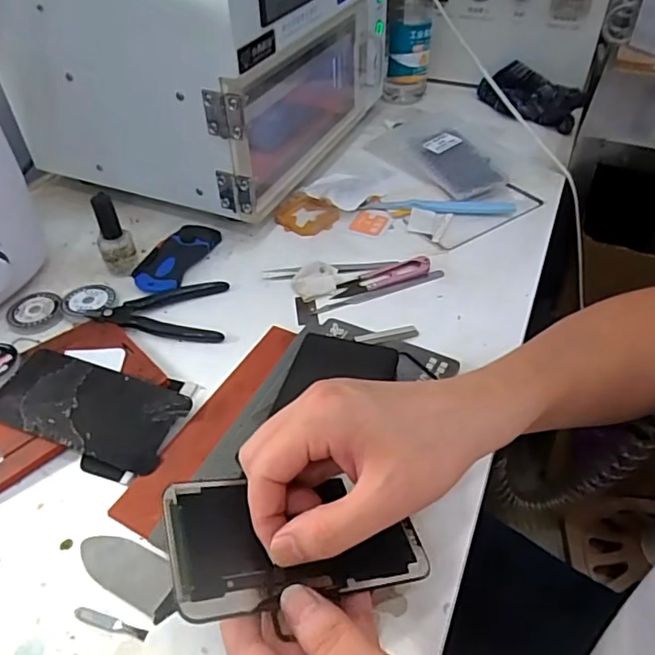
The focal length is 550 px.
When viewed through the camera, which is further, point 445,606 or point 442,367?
point 442,367

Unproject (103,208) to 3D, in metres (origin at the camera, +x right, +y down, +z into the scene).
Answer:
(-0.200, -0.107, 0.493)

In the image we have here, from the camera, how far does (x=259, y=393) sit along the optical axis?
1.366 ft

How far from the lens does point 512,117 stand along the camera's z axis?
29.21 inches

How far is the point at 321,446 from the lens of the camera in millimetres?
256

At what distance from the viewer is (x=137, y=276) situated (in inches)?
20.65

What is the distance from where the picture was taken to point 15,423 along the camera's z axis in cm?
39.3

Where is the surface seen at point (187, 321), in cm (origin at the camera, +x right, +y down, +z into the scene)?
(-12.0, -0.5, 47.4)

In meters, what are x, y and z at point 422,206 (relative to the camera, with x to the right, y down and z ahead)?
(0.102, -0.129, 0.588)

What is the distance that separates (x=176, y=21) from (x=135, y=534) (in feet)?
1.25

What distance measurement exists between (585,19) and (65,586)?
82.9cm

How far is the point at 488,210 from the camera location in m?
0.59

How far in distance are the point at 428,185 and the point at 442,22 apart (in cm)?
32.9

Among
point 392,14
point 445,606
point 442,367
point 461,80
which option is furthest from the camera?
point 461,80

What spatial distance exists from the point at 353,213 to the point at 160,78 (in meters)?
0.23

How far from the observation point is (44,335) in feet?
1.55

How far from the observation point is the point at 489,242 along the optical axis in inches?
21.93

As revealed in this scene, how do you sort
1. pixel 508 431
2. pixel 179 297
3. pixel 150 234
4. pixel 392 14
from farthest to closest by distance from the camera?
pixel 392 14
pixel 150 234
pixel 179 297
pixel 508 431

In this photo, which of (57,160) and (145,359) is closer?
(145,359)

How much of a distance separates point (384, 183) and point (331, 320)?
0.738ft

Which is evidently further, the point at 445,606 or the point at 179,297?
the point at 179,297

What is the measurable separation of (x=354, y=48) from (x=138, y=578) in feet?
1.94

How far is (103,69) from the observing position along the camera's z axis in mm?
504
